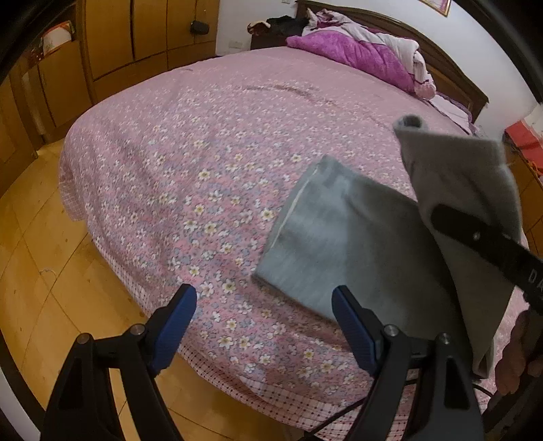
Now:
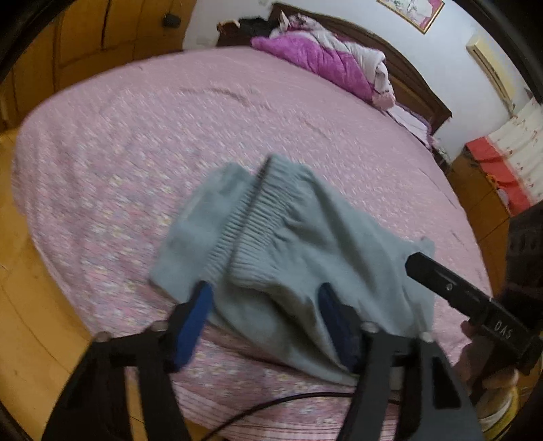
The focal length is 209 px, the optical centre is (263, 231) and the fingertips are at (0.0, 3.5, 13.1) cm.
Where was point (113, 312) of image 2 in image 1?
[209, 315]
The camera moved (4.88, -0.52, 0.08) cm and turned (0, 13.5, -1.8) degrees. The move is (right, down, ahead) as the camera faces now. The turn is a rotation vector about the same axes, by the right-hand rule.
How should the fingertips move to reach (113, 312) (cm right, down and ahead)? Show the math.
In image 1: (209, 315)
Lens distortion: too large to triangulate
Depth by eye ≈ 12.9 cm
Right of the camera ≈ -12.3 cm
Down from the camera ≈ 6.6 cm
Offset = (right, down, depth) - fingertips = (-12.3, 6.6, 12.9) - (0.0, 3.5, 13.1) = (-12.3, 3.1, -0.2) cm
Is that point where the fingertips would close? no
